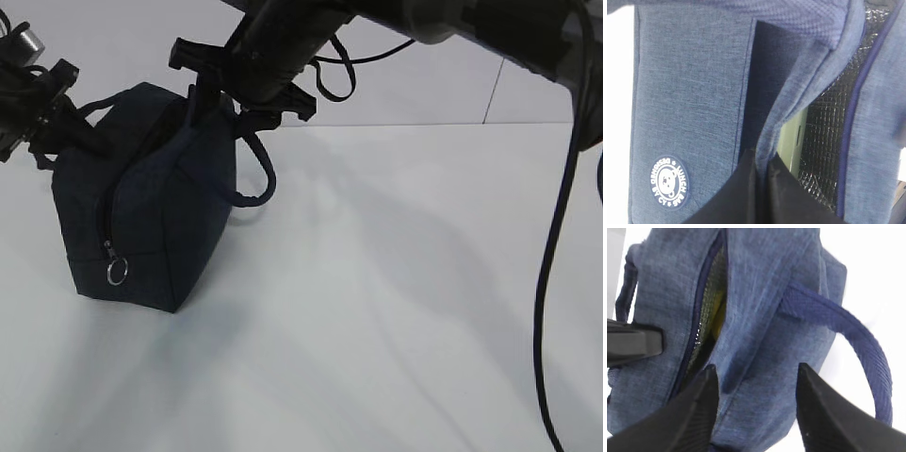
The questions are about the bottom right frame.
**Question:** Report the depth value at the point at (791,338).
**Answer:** 14.9 cm

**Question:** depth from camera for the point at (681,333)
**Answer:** 21.1 cm

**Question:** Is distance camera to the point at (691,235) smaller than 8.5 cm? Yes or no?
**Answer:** no

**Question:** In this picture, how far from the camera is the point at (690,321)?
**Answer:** 20.5 cm

